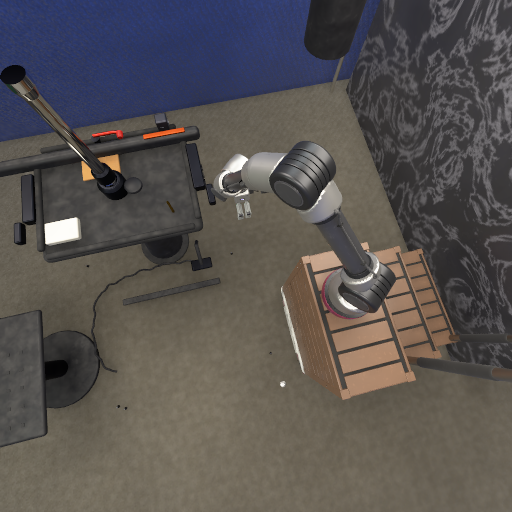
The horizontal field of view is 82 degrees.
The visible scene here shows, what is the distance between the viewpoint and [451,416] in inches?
68.12

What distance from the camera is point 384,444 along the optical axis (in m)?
1.69

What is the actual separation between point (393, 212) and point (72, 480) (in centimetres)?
256.1

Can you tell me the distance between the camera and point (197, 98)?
7.247ft

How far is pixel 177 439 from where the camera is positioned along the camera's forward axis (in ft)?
5.49

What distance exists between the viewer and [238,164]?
90.1 centimetres

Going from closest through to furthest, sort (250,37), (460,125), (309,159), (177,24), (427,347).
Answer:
(309,159) < (427,347) < (460,125) < (177,24) < (250,37)

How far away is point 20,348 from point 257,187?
1.47 metres

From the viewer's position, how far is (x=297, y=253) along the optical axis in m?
1.98

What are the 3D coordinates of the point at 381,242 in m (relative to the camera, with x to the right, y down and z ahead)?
(0.864, -0.093, 2.010)

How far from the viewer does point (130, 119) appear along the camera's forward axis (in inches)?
88.03

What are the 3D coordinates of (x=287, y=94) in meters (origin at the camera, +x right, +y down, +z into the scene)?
(0.251, -1.286, 2.324)

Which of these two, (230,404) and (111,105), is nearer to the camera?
(230,404)

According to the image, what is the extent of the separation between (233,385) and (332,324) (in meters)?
0.99

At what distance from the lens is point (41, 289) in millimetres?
1883

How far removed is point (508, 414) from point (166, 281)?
7.339ft

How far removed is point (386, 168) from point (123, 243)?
177.1cm

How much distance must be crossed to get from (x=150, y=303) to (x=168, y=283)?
0.548 ft

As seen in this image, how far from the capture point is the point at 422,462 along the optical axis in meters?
1.66

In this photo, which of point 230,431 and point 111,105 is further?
point 111,105

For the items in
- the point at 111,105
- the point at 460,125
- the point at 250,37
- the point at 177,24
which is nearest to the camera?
the point at 460,125

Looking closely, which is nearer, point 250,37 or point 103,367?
point 103,367

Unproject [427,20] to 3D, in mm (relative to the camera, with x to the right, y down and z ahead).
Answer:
(837, -1150, 1425)
